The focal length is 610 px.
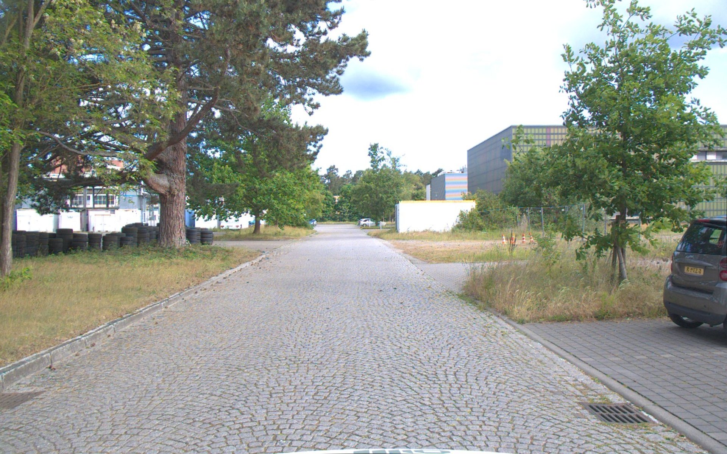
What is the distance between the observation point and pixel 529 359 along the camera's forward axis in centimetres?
708

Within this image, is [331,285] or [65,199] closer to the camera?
[331,285]

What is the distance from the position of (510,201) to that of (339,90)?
3030cm

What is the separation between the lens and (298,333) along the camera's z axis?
8495 millimetres

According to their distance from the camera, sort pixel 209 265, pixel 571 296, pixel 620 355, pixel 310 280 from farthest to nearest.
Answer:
pixel 209 265 → pixel 310 280 → pixel 571 296 → pixel 620 355

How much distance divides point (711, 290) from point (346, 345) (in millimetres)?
4691

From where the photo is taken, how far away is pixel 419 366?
6607 millimetres

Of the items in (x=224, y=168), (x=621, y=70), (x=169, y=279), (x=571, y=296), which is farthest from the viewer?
(x=224, y=168)

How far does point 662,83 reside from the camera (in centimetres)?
1065

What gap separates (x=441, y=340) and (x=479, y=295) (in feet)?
13.5

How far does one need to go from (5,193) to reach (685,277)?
1199cm

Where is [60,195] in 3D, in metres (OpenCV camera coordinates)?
(-13.37, -1.16, 26.41)

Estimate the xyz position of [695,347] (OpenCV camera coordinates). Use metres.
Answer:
(3.96, 1.44, 7.43)

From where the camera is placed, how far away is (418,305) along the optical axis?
11.3m

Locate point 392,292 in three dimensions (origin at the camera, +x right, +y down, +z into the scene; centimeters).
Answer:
(49, 141, 1306)

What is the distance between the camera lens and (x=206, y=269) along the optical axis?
17250mm

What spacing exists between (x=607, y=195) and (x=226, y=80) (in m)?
9.27

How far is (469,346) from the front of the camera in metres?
7.64

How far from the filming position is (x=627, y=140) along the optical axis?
12.1 m

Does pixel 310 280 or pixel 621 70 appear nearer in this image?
pixel 621 70

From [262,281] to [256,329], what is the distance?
720 cm

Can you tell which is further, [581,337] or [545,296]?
[545,296]

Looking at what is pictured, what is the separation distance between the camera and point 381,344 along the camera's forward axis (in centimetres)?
770
